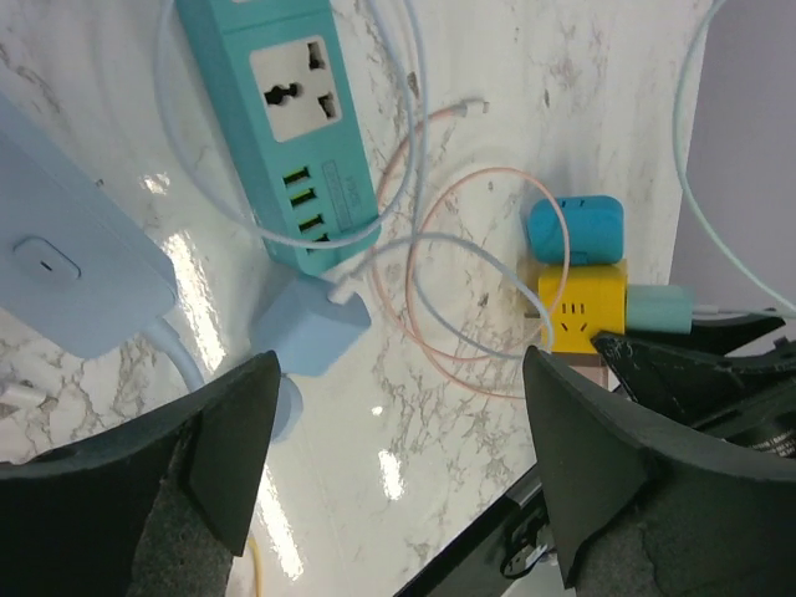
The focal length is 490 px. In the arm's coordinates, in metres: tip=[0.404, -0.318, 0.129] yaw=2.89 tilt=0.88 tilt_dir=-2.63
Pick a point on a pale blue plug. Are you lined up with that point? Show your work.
Pale blue plug: pixel (311, 330)
Where the gripper would land if lowered straight down: (242, 282)
Gap right in the image ≈ 0.015 m
Gap up in the image ≈ -0.017 m
Image right, in the arm's axes = (cos(yaw), sin(yaw)) = (cos(2.89), sin(2.89)) = (-0.969, 0.249)
Image up, in the arm's axes = (-sin(yaw), cos(yaw)) = (-0.249, -0.969)
Move = gap right × image right + gap up × image up = 0.015 × (-0.969, 0.249) + (-0.017) × (-0.249, -0.969) = (-0.010, 0.020) m
Target = tip + move = (0.404, -0.318) + (-0.010, 0.020) = (0.394, -0.298) m
Length of the move = √((-0.010)² + 0.020²) = 0.022 m
Lined up (within 0.02 m)? 0.022 ≥ 0.02, so no
